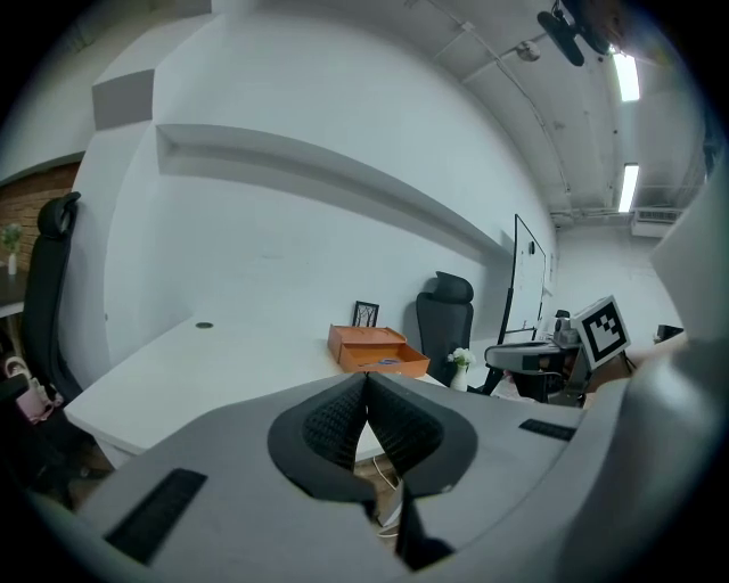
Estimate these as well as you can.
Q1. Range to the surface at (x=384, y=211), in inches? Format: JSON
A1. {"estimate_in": 42.6}

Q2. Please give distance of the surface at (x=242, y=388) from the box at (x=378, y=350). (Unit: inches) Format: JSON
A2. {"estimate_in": 19.8}

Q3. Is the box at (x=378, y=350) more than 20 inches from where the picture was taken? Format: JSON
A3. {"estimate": true}

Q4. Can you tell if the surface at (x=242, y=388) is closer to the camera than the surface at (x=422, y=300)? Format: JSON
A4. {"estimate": true}

